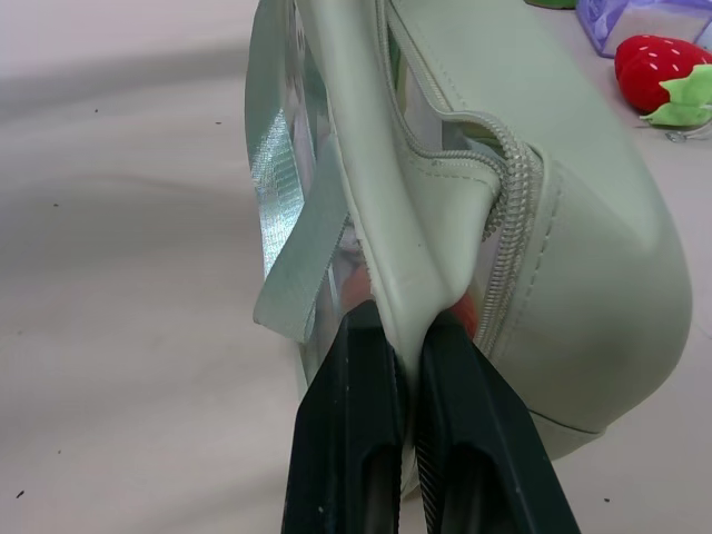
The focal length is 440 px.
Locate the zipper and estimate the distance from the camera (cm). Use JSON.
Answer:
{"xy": [517, 189], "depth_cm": 8.2}

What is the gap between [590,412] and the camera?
109mm

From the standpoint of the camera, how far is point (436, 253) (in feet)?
0.269

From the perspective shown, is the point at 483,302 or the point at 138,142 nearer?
the point at 483,302

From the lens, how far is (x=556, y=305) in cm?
9.0

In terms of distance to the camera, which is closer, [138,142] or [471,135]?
[471,135]

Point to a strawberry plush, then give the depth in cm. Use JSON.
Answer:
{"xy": [656, 69], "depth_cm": 39.9}

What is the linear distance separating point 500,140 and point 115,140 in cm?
30.6

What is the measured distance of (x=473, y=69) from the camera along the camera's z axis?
0.101 m

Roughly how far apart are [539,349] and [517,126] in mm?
48

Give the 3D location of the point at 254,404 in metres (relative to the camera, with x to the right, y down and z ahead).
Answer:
(-0.044, 0.063, 0.201)

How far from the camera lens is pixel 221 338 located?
22.0 centimetres

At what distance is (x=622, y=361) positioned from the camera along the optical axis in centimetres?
10.0

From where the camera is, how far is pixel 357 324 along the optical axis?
0.247 feet

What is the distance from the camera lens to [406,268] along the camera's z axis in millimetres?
74

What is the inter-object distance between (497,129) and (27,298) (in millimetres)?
242

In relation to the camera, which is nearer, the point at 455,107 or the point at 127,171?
the point at 455,107

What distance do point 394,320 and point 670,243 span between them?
0.067 meters

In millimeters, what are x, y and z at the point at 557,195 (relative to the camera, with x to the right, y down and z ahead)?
(39, -13, 84)
